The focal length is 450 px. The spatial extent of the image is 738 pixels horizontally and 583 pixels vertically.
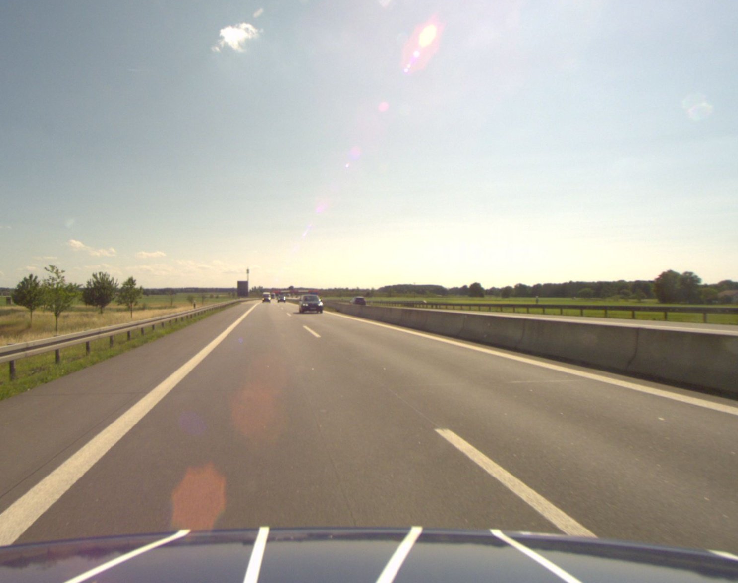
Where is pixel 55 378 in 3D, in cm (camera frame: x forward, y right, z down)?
(801, -640, 178)

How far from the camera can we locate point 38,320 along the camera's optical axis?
4596cm

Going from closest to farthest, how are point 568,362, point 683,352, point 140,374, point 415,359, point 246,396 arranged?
point 246,396
point 683,352
point 140,374
point 568,362
point 415,359

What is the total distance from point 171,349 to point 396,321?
12.5m

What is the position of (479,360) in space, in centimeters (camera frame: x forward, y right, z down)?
(1172, 245, 166)

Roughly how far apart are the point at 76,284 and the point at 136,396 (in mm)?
26673

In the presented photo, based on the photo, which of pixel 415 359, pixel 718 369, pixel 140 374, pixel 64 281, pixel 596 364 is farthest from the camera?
pixel 64 281

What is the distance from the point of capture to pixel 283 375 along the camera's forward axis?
30.5 feet

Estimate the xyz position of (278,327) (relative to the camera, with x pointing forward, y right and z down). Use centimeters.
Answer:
(2268, -476, 185)

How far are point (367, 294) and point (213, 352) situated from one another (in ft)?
170

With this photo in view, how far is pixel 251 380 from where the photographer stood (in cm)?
855

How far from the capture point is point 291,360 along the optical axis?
36.9ft

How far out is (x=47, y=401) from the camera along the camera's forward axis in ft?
21.2

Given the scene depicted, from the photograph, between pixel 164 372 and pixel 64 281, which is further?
pixel 64 281

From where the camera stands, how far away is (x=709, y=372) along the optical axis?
7884 millimetres

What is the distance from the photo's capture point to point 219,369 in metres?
9.85

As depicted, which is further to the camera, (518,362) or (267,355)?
(267,355)

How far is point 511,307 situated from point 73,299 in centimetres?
3387

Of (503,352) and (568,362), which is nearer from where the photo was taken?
(568,362)

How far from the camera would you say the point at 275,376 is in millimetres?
9076

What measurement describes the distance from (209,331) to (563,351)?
15112mm

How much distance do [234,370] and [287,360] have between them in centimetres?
192

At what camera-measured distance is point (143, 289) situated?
4701cm
